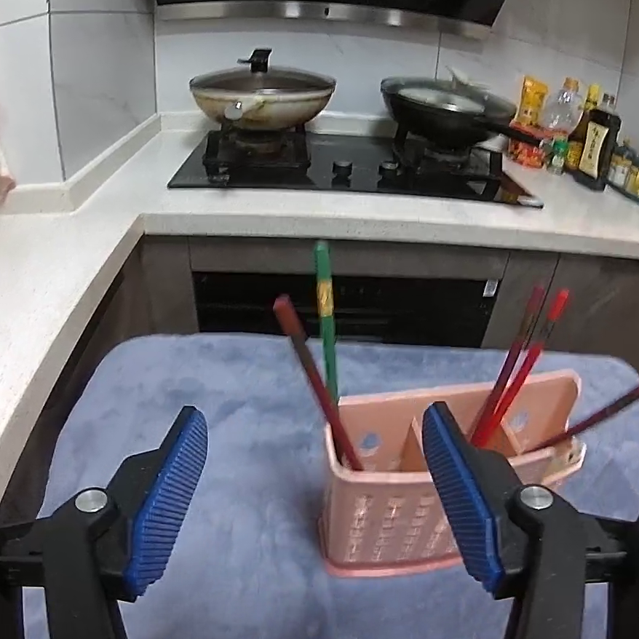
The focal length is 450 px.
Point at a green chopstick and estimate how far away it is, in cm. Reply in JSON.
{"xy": [324, 292], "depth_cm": 25.1}
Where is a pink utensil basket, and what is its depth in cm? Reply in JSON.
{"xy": [381, 525], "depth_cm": 25.7}
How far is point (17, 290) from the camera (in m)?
0.51
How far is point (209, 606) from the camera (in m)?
0.27
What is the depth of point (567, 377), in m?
0.28
